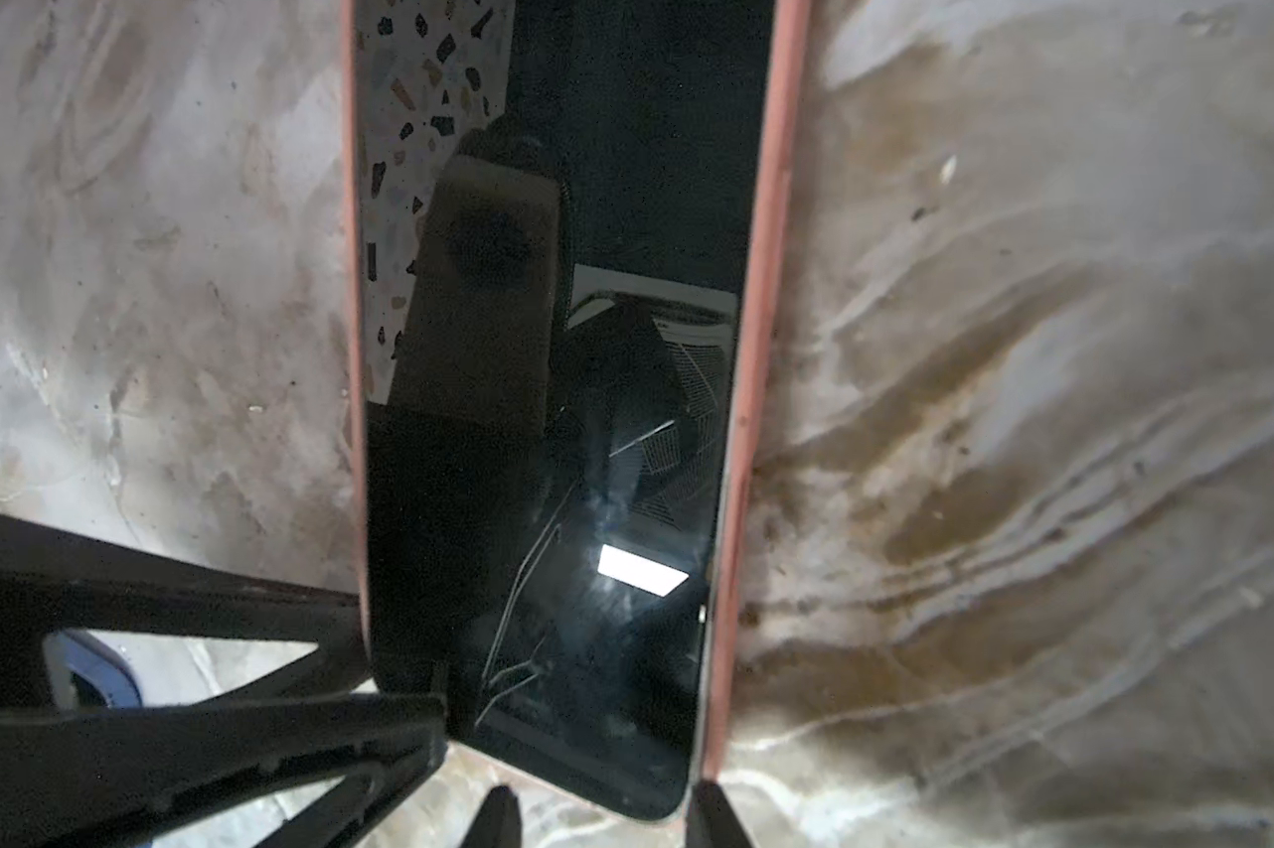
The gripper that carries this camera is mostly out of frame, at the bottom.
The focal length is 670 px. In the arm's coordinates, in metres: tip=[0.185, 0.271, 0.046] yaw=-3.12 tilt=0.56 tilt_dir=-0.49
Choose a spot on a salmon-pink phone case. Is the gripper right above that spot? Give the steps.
Salmon-pink phone case: at (774, 190)
Where the gripper would land: (666, 724)
Offset right in the picture ≈ 0.014 m
Offset up in the picture ≈ 0.082 m
Picture right, in the arm's axes = (cos(yaw), sin(yaw)) = (cos(-3.12), sin(-3.12)) = (-1.000, -0.022)
Picture up, in the arm's axes = (-sin(yaw), cos(yaw)) = (0.022, -1.000)
Move = offset right × picture right + offset up × picture up = 0.014 × (-1.000, -0.022) + 0.082 × (0.022, -1.000) = (-0.012, -0.082) m
New position = tip + move = (0.185, 0.271) + (-0.012, -0.082) = (0.173, 0.189) m
Distance to move = √((-0.012)² + (-0.082)²) = 0.083 m
Lined up (within 0.02 m)? 0.083 ≥ 0.02, so no
